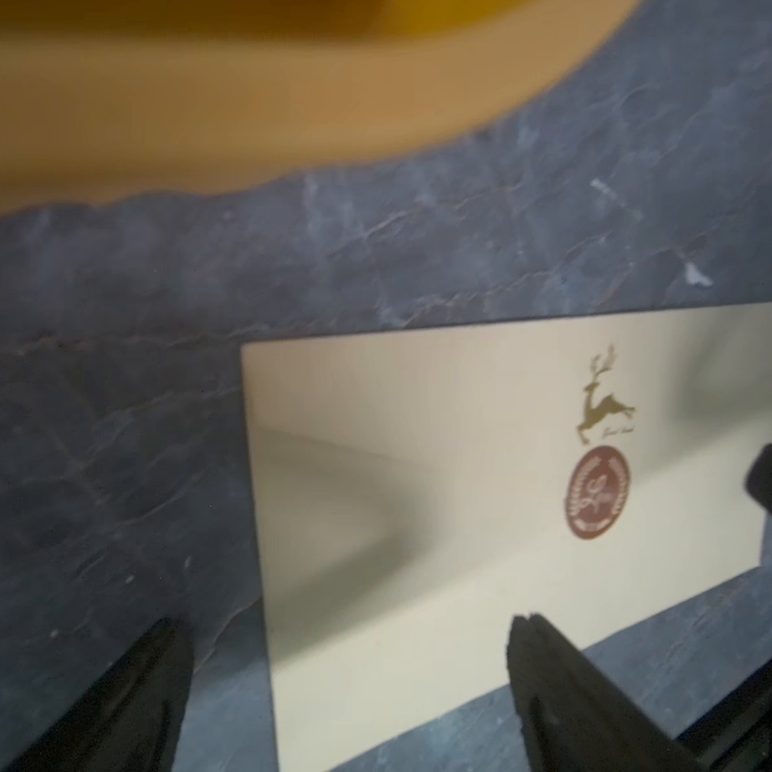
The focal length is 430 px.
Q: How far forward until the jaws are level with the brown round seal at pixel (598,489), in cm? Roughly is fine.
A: approx. 5 cm
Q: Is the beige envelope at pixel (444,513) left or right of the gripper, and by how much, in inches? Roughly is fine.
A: right: 1 in
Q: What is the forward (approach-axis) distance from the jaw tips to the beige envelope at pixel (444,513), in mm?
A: approx. 31 mm
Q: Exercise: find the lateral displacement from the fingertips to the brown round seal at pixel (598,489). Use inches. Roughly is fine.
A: right: 3 in
